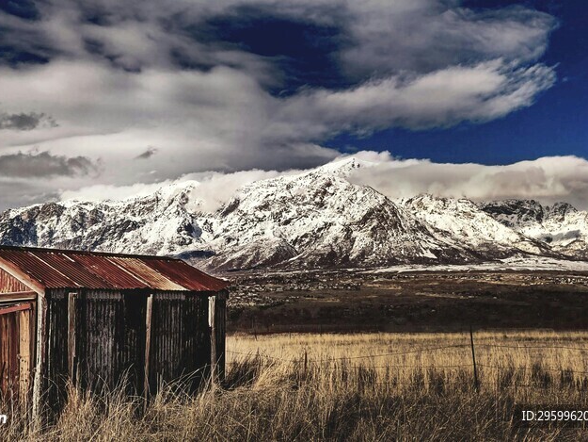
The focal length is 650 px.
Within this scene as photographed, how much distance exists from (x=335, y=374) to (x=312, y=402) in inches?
199

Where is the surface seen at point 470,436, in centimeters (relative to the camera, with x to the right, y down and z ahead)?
(226, 275, 830)

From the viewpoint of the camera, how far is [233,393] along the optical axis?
10.5m

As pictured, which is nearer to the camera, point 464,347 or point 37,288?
point 37,288

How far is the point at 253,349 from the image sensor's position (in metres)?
20.9

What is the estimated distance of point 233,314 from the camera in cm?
4138

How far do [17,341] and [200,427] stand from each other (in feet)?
15.0

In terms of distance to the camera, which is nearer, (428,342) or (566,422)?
(566,422)

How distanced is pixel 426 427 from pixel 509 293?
58.1 metres

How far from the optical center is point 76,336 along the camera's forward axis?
10219 mm

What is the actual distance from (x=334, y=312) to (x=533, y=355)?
28.1m

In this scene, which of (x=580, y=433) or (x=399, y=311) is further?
(x=399, y=311)

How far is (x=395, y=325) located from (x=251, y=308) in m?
14.5

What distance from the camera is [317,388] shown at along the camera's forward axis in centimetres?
1147

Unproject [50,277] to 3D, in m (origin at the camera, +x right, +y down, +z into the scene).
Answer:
(-3.89, 0.90, 10.33)

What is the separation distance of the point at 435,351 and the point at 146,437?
1384 centimetres

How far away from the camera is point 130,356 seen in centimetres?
1114

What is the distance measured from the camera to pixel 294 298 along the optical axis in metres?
61.4

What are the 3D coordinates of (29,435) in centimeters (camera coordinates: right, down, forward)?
(-281, 228, 686)

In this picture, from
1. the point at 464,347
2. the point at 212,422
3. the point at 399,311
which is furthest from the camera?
the point at 399,311

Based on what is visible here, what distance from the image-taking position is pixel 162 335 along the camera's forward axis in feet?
38.8

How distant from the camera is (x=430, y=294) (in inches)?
2698

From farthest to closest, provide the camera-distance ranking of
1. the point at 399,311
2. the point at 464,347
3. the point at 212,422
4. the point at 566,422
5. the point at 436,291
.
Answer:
the point at 436,291, the point at 399,311, the point at 464,347, the point at 566,422, the point at 212,422
